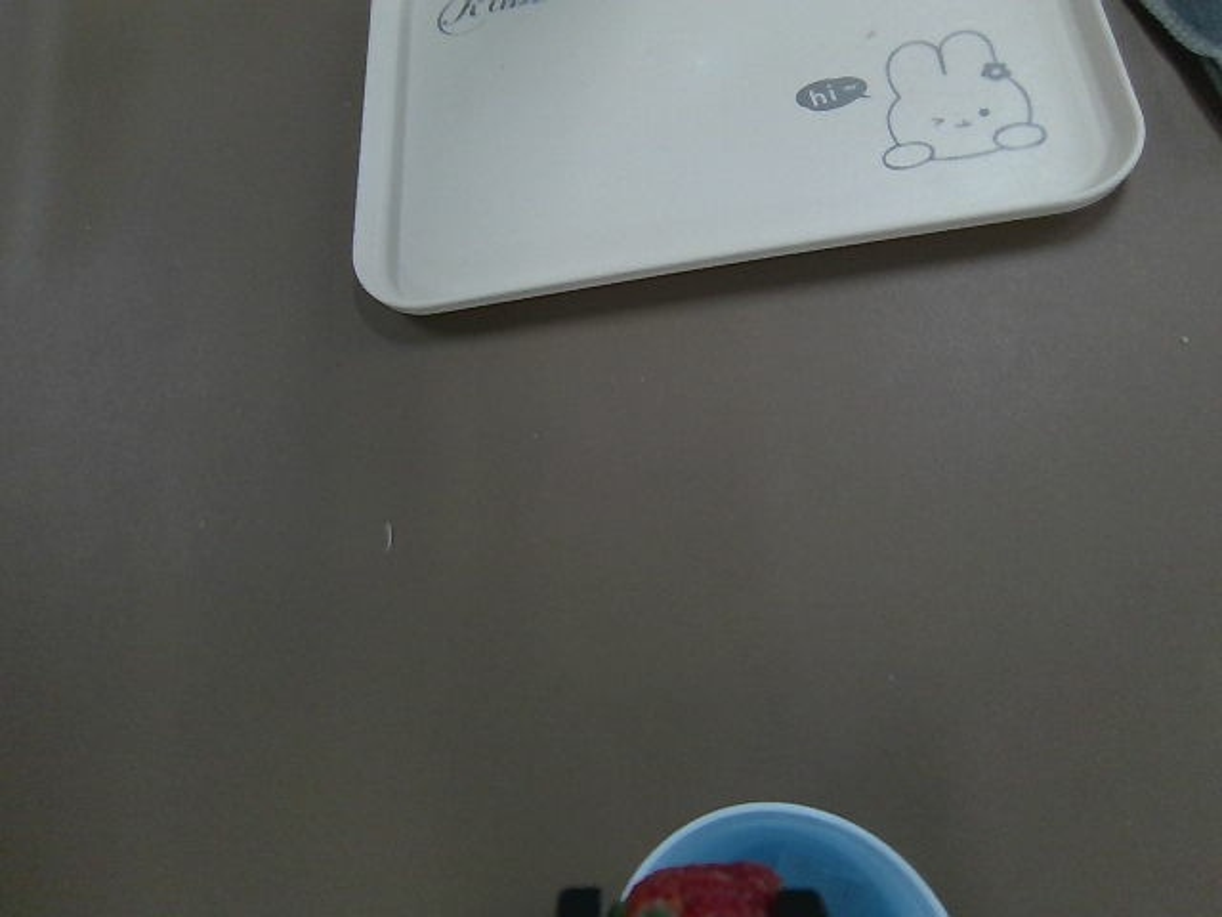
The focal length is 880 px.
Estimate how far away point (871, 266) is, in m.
0.33
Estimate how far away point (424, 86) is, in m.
0.41
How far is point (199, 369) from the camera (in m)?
0.38
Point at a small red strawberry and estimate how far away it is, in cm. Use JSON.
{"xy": [736, 889], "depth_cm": 15.5}
